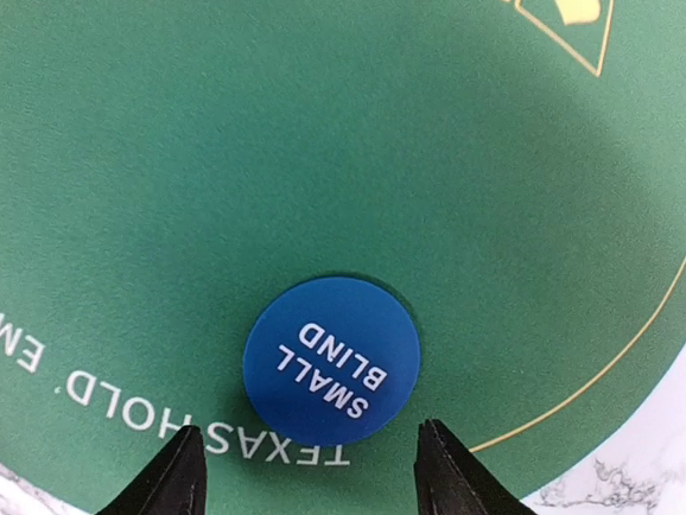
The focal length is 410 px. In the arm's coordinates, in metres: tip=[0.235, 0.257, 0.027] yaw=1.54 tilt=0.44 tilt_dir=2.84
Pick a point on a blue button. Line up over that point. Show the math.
Blue button: at (331, 358)
Spot straight below the gripper: (306, 427)
Error right in the picture ~ 0.006 m
Error up in the picture ~ 0.020 m
Picture right, in the arm's axes = (cos(yaw), sin(yaw)) = (cos(1.54), sin(1.54)) = (0.031, 1.000)
Picture up, in the arm's axes = (-sin(yaw), cos(yaw)) = (-1.000, 0.031)
Move = error right * picture right + error up * picture up = 0.006 * (0.031, 1.000) + 0.020 * (-1.000, 0.031) = (-0.020, 0.007) m
Target = tip + move = (0.235, 0.257) + (-0.020, 0.007) = (0.215, 0.264) m
Length of the move = sqrt((-0.020)**2 + 0.007**2) = 0.021 m
Lined up to begin with (within 0.02 m)? 0.021 >= 0.02, so no
